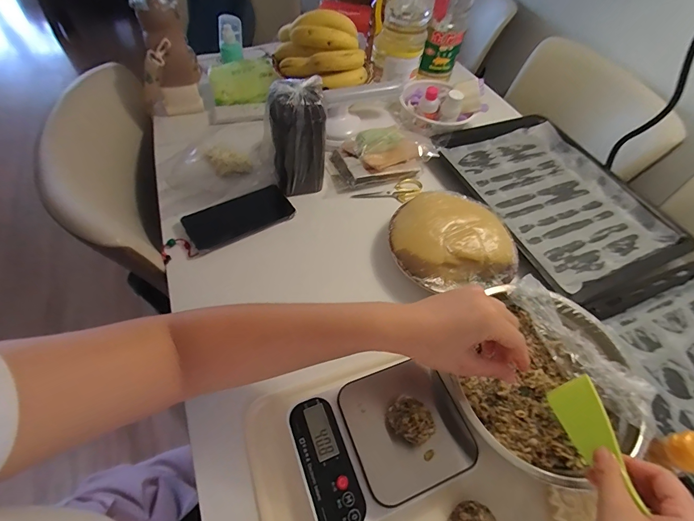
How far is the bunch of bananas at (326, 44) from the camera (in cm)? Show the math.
Opposite edges: (273, 54), (366, 54)
Real size parallel to the image plane ≈ 18.0 cm
Size in pixels = 366 - 273 = 93 px
Focal length ≈ 350 px
Distance = focal length · real size / size in pixels = 350 · 18.0 / 93 = 67.7 cm
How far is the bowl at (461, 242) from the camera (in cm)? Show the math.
Opposite edges: (388, 244), (515, 244)
Real size parallel to the image plane ≈ 19.5 cm
Size in pixels = 515 - 388 = 127 px
Distance = focal length · real size / size in pixels = 350 · 19.5 / 127 = 53.7 cm
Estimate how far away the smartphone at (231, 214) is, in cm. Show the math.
Opposite edges: (188, 238), (289, 200)
Real size parallel to the image plane ≈ 17.1 cm
Size in pixels = √((289 - 188)² + (238 - 200)²) = 108 px
Distance = focal length · real size / size in pixels = 350 · 17.1 / 108 = 55.4 cm
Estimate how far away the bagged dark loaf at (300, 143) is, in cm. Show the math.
Opposite edges: (292, 78), (307, 194)
Real size parallel to the image plane ≈ 18.2 cm
Size in pixels = √((307 - 292)² + (194 - 78)²) = 117 px
Distance = focal length · real size / size in pixels = 350 · 18.2 / 117 = 54.4 cm
